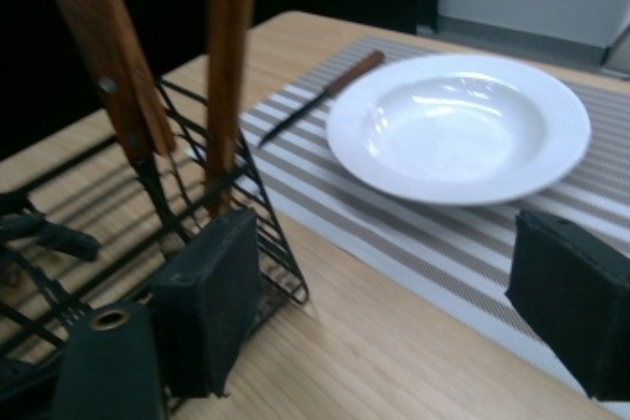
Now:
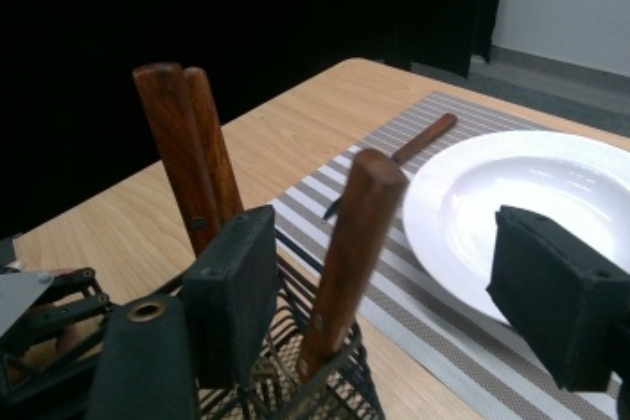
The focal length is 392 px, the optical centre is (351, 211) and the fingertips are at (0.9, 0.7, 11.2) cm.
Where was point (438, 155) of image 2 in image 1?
[361, 81]
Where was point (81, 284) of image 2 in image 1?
[16, 206]
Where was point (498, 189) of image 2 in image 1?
[416, 106]
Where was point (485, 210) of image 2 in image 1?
[404, 124]
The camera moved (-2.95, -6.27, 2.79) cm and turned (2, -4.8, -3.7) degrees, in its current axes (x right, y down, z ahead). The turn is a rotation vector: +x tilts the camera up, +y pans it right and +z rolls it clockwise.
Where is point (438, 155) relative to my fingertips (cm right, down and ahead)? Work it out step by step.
Match in image 1: (361, 81)
Lens distortion: small
Corrected for the turn = (361, 81) rotated by (-2, 4.8, 3.7) degrees = (402, 97)
Disparity in y = 97 - 155 = -58 px
Pixels from centre = 97 - 211 = -114 px
Depth = (focal length * move down - pixels from centre * move ahead) / disparity = (392 * (-6.27) - (-114) * 2.79) / (-58) = (-2457.84 - (-318.06)) / (-58) = -2139.78 / (-58) = 36.9 cm
Right of the camera = (x - centre x) * depth / focal length = (438 - 351) * 36.9 / 392 = 8.2 cm
Down from the camera = (y - centre y) * depth / focal length = (155 - 211) * 36.9 / 392 = -5.3 cm
Offset = (right, down, depth) - fingertips = (8.2, -5.3, 36.9) - (0.9, 0.7, 11.2) = (7.3, -6.0, 25.7) cm
Between the fingers? no
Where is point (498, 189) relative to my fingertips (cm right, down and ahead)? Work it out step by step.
Match in image 1: (416, 106)
Lens distortion: small
Corrected for the turn = (416, 106) rotated by (-2, 4.8, 3.7) degrees = (456, 124)
Disparity in y = 124 - 189 = -65 px
Pixels from centre = 124 - 211 = -87 px
Depth = (focal length * move down - pixels from centre * move ahead) / disparity = (392 * (-6.27) - (-87) * 2.79) / (-65) = (-2457.84 - (-242.73)) / (-65) = -2215.11 / (-65) = 34.1 cm
Right of the camera = (x - centre x) * depth / focal length = (498 - 351) * 34.1 / 392 = 12.8 cm
Down from the camera = (y - centre y) * depth / focal length = (189 - 211) * 34.1 / 392 = -1.9 cm
Offset = (right, down, depth) - fingertips = (12.8, -1.9, 34.1) - (0.9, 0.7, 11.2) = (11.9, -2.6, 22.9) cm
Between the fingers? no
